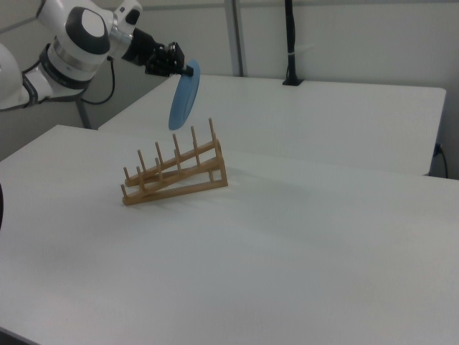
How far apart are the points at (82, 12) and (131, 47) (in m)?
0.15
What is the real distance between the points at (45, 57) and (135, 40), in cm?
19.2
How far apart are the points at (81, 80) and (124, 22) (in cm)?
15.8
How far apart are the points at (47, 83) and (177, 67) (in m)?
0.31
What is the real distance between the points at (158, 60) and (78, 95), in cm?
20.3
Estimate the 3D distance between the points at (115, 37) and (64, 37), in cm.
13.0
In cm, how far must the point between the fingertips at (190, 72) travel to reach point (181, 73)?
2.4
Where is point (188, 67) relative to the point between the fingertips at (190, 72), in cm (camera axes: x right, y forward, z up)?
-0.1, -2.4, 0.7
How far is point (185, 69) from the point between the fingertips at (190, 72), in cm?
2.8
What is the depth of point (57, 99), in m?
0.87
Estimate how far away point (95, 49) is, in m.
0.82
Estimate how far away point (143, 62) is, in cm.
97.4
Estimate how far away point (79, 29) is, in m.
0.80
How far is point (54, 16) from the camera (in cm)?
82.3
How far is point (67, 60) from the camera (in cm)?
81.9
